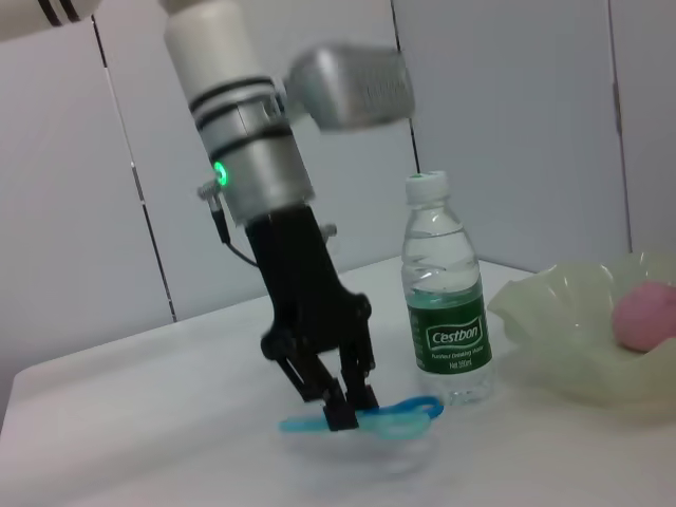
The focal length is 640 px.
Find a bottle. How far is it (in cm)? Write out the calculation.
Location: (446, 297)
Opposite edges: (423, 174), (462, 400)
Span in pixels = sqrt((462 - 423)^2 + (400 - 174)^2) = 229 px
True span ≈ 17.6 cm
Depth = focal length * true span / span in pixels = 640 * 17.6 / 229 = 49.2 cm
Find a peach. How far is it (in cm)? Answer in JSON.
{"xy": [644, 318], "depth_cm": 50.9}
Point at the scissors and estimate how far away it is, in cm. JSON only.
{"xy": [380, 417], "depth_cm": 39.3}
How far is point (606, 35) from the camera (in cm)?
58.6
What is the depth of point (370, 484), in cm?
42.1
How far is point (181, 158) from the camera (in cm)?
84.7
